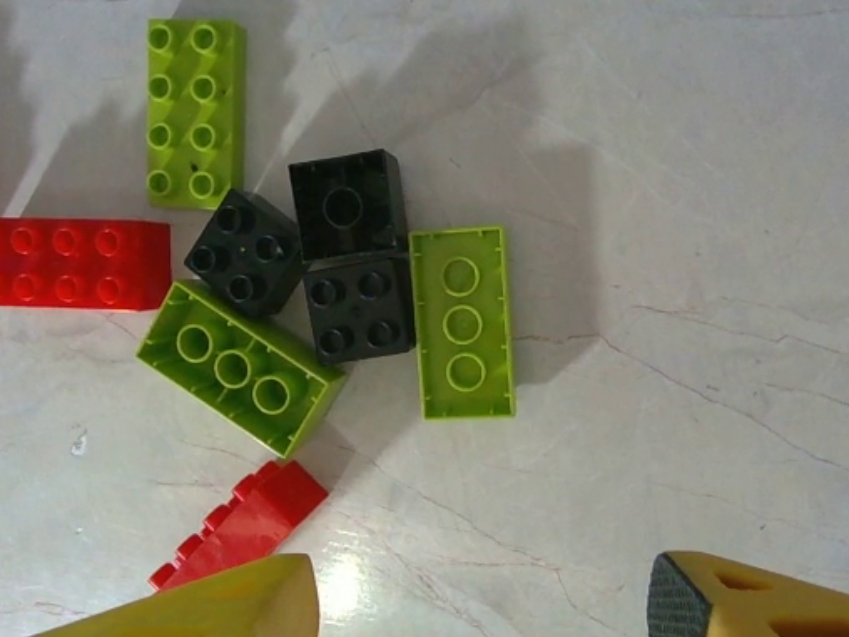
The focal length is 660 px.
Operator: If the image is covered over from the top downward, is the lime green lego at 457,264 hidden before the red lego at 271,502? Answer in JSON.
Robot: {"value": "yes"}
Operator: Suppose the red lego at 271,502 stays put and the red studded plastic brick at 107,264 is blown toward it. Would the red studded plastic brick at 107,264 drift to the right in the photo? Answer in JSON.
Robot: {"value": "yes"}
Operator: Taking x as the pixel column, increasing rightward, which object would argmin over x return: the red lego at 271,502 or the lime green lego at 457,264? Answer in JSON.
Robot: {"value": "the red lego"}
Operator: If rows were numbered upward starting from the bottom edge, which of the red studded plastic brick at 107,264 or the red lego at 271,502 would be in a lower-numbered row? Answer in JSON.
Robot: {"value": "the red lego"}
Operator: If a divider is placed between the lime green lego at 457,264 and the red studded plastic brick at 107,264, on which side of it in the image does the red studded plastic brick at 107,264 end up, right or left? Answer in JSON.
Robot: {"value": "left"}
